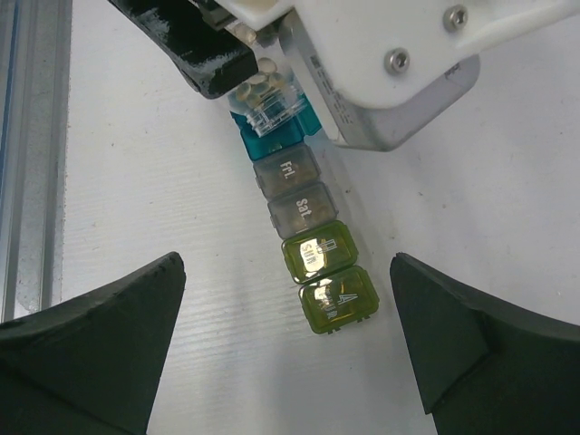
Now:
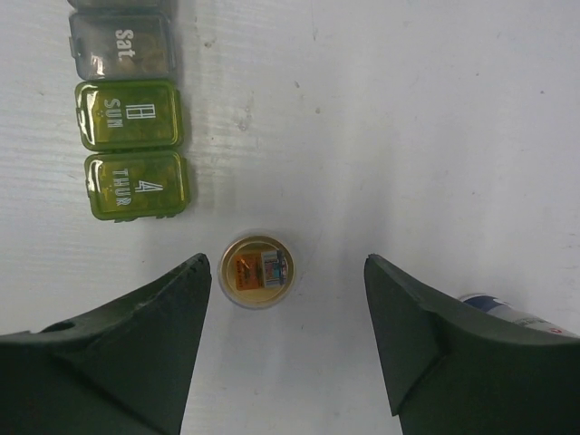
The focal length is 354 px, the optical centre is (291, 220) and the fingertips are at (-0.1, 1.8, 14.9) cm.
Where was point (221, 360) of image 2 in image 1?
out of view
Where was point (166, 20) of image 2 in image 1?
[323, 185]
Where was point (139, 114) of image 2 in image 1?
[325, 248]
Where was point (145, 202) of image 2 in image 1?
[347, 311]
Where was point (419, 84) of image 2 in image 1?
[515, 158]
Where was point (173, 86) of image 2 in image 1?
[341, 223]
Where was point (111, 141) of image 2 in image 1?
[311, 273]
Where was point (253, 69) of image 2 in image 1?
[384, 195]
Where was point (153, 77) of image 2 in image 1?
[325, 222]
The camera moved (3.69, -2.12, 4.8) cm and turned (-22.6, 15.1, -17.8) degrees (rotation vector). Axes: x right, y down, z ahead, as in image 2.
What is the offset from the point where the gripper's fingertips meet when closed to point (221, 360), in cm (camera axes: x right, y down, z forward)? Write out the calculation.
Match in image 1: out of view, so can't triangulate
Depth ≈ 18.8 cm
Right of the camera = (x − centre x) × depth ÷ focal length = (221 − 291) × 18.8 ÷ 354 = -3.7 cm
Down from the camera = (y − centre y) × depth ÷ focal length = (360 − 220) × 18.8 ÷ 354 = 7.4 cm
Offset = (right, down, depth) − fingertips = (-3.7, 7.4, 18.8) − (-0.1, 1.8, 14.9) = (-3.6, 5.6, 3.9) cm
Would the fingertips close on that exact spot? no
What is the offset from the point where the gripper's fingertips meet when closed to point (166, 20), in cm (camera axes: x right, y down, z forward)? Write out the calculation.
Match in image 1: (323, 185)
Lens distortion: small
Corrected for the turn = (323, 185) rotated by (22.6, -15.1, 17.8) degrees = (262, 29)
Shift in x = 262 − 166 = 96 px
Pixels from centre = 262 − 291 = -29 px
Depth = (focal length × move right − pixels from centre × move ahead) ÷ shift = (354 × 3.69 − (-29) × 4.8) ÷ 96 = (1306.26 − (-139.2)) ÷ 96 = 1445.46 ÷ 96 = 15.1 cm
Right of the camera = (x − centre x) × depth ÷ focal length = (166 − 291) × 15.1 ÷ 354 = -5.3 cm
Down from the camera = (y − centre y) × depth ÷ focal length = (20 − 220) × 15.1 ÷ 354 = -8.5 cm
Offset = (right, down, depth) − fingertips = (-5.3, -8.5, 15.1) − (-0.1, 1.8, 14.9) = (-5.2, -10.3, 0.2) cm
Would the fingertips close on that exact spot? no
